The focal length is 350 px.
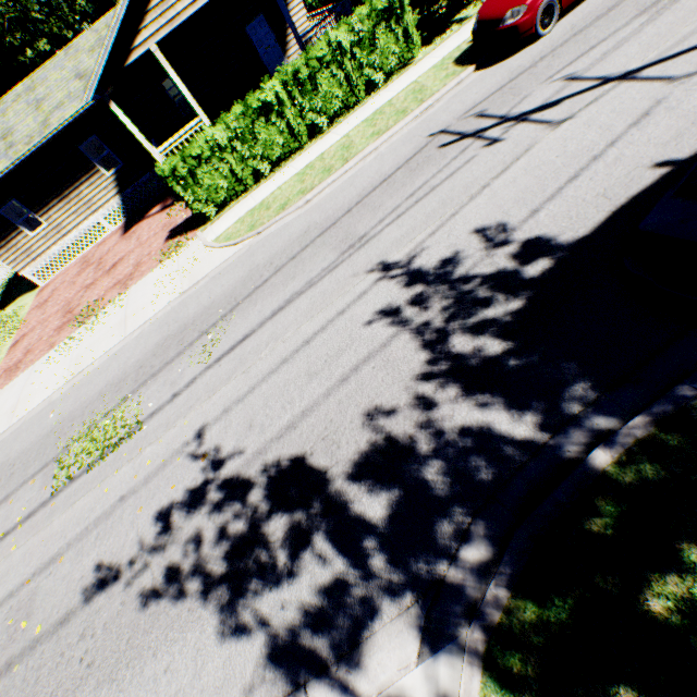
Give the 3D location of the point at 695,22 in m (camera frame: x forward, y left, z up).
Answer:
(6.33, -6.30, 5.92)

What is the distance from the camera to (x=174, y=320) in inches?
356

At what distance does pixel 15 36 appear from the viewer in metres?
39.4

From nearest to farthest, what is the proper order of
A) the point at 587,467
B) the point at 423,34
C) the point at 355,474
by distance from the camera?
1. the point at 587,467
2. the point at 355,474
3. the point at 423,34

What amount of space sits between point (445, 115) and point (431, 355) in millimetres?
7296

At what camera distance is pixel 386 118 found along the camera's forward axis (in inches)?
403

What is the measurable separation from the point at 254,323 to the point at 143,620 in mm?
4912

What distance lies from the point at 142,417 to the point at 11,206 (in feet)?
80.6

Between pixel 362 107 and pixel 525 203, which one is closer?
pixel 525 203

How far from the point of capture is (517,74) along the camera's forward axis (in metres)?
8.29

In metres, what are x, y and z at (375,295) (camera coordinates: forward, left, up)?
(6.03, -0.46, 0.91)

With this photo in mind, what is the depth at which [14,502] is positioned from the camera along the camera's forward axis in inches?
297

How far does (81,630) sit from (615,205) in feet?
30.9

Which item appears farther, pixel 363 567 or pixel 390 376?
pixel 390 376

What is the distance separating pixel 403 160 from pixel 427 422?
22.6 feet

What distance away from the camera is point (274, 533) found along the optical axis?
14.1 ft

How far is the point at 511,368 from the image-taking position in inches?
164

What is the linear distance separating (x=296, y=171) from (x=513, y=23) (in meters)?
6.65

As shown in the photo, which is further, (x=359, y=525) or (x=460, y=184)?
(x=460, y=184)

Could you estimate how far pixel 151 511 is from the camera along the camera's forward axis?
5.48 meters

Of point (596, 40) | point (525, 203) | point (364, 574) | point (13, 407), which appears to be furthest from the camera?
point (13, 407)

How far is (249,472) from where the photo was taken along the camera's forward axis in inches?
198

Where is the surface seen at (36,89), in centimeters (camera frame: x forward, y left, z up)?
(1747, 1564, 1297)
